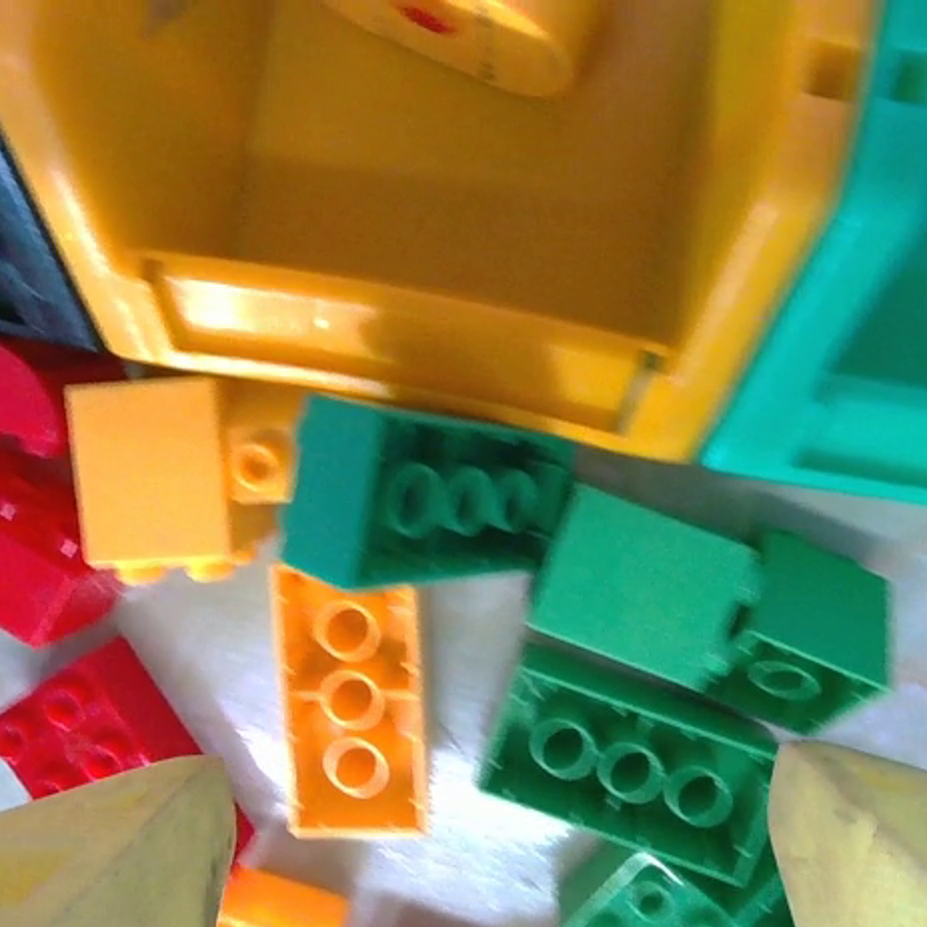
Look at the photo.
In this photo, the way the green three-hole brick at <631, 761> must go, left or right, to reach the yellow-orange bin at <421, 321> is left.
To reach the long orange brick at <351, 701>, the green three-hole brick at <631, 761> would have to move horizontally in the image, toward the left.
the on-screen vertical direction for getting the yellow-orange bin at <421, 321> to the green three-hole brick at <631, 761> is down
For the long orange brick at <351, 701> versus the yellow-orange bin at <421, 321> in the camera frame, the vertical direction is down.
